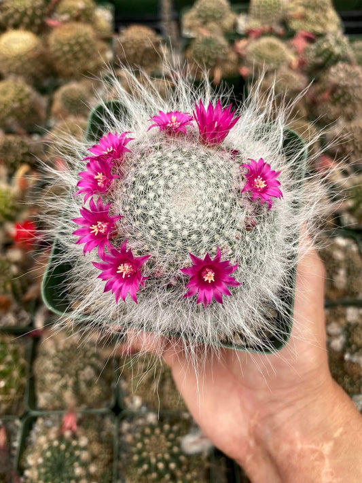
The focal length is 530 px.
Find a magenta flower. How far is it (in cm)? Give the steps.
Location: (121, 272)
Endpoints: (112, 246), (136, 302)
Apparent size = sqrt((136 - 112)**2 + (302 - 246)**2) = 61 px
Real size ~ 2.2 cm
Depth = focal length * real size / apparent size = 530 * 2.2 / 61 = 19.1 cm
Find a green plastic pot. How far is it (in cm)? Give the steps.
Location: (62, 270)
Endpoints: (53, 245), (294, 267)
Apparent size = sqrt((294 - 53)**2 + (267 - 245)**2) = 242 px
Real size ~ 11.5 cm
Depth = focal length * real size / apparent size = 530 * 11.5 / 242 = 25.2 cm
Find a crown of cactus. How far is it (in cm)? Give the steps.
Location: (183, 217)
Endpoints: (132, 325), (250, 99)
Apparent size = sqrt((250 - 132)**2 + (325 - 99)**2) = 255 px
Real size ~ 10.3 cm
Depth = focal length * real size / apparent size = 530 * 10.3 / 255 = 21.4 cm
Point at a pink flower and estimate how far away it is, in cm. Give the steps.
Location: (210, 278)
Endpoints: (183, 295), (237, 263)
Apparent size = sqrt((237 - 183)**2 + (295 - 263)**2) = 63 px
Real size ~ 2.3 cm
Depth = focal length * real size / apparent size = 530 * 2.3 / 63 = 19.3 cm
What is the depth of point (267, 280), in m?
0.221
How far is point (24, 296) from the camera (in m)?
0.332
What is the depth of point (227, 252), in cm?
20.2
